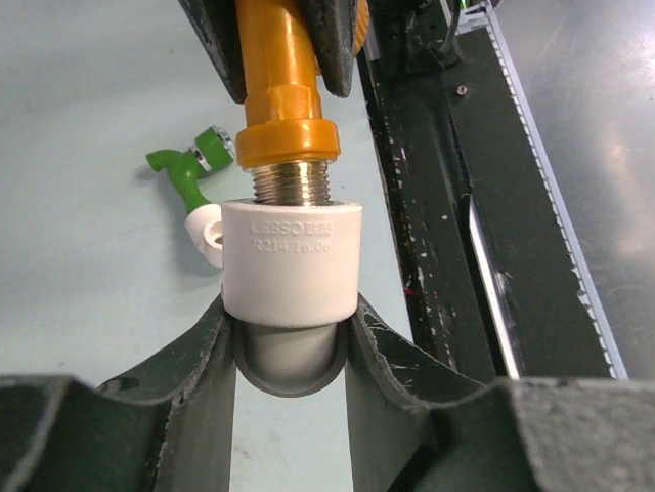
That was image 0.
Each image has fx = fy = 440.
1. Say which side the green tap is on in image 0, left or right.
Left.
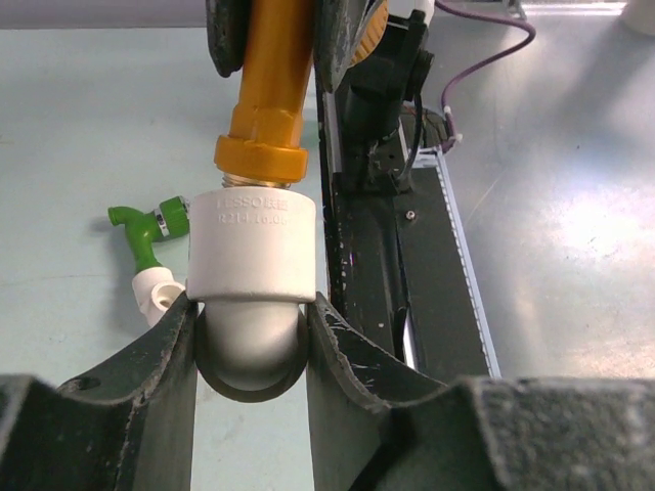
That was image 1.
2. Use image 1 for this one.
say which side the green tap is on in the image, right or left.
Left.
